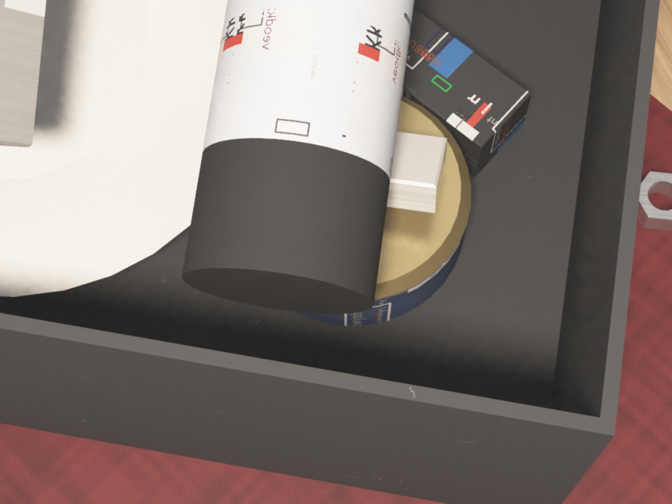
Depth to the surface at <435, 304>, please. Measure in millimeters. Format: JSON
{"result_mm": 492}
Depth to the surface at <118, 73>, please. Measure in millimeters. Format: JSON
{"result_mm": 485}
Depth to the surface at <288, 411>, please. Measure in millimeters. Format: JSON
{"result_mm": 391}
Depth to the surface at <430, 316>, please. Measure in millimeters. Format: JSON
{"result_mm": 490}
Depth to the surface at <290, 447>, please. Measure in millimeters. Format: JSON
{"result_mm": 432}
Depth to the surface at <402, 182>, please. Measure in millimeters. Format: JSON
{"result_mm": 446}
